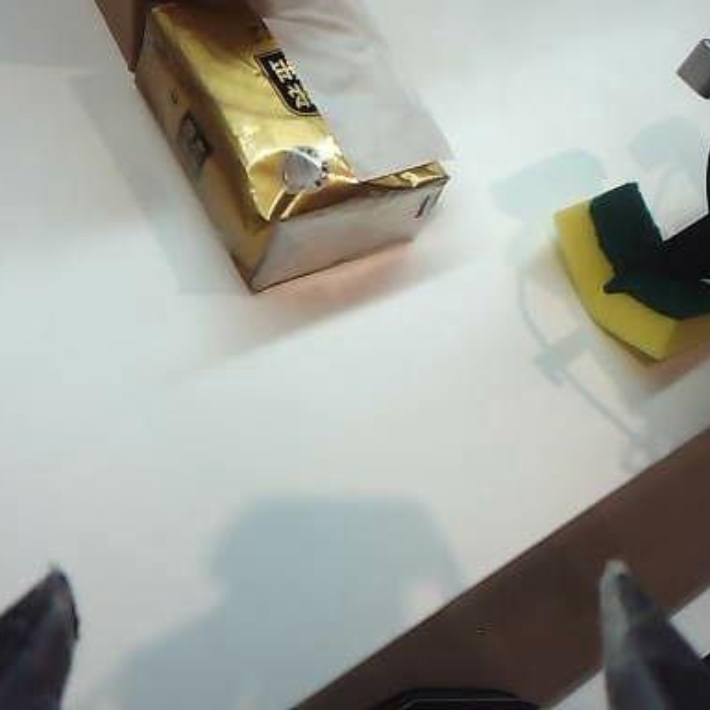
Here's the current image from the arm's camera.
From the hand's current position, the sponge is to the right.
The forward offset of the tissue pack at pixel (x=285, y=200) from the gripper's fingertips along the gripper's axis is 270 mm.
Measured sideways from the fingers, the position of the tissue pack at pixel (x=285, y=200) is 52 mm left.
